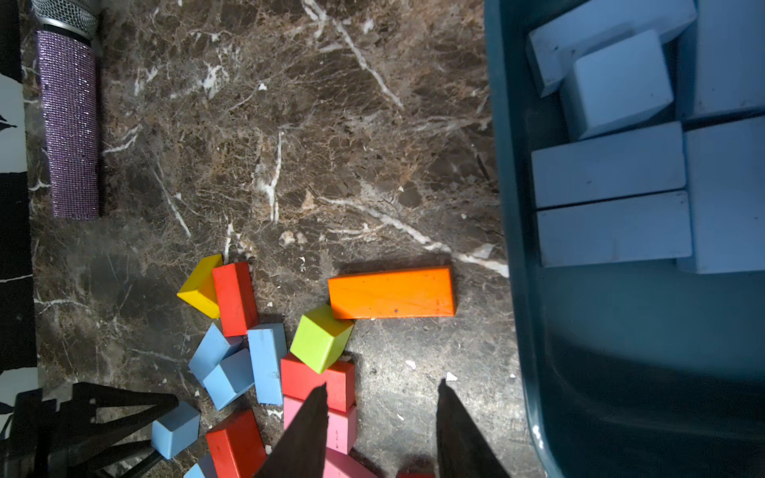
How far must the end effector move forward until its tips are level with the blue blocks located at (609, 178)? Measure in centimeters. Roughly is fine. 7 cm
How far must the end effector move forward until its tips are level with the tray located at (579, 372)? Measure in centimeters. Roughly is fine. 4 cm
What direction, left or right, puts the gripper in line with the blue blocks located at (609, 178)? right
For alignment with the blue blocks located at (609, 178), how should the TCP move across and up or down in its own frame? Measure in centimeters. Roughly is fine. right 11 cm and up 6 cm
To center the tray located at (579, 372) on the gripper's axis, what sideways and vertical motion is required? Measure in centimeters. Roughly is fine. right 11 cm and down 4 cm
